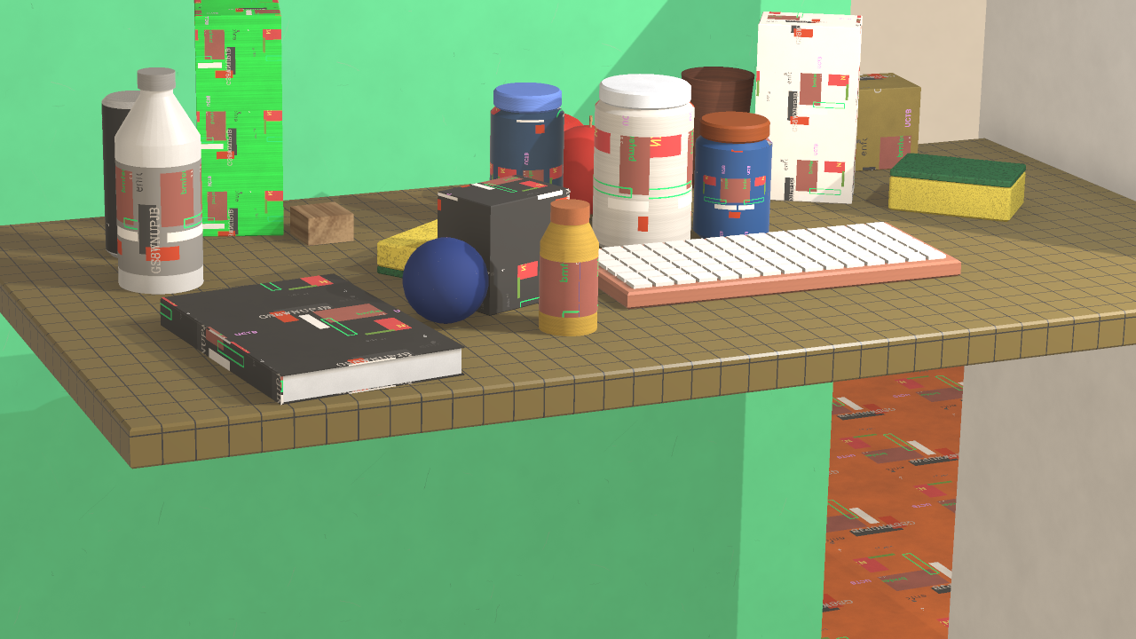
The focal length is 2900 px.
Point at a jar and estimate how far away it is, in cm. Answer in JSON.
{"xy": [642, 160], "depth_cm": 242.1}
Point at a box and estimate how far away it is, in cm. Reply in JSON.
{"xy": [240, 116], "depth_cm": 245.6}
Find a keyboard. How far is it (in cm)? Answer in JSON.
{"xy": [767, 264], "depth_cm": 236.9}
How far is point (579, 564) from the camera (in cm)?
321.0
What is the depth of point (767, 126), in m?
2.47
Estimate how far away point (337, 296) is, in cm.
224.1
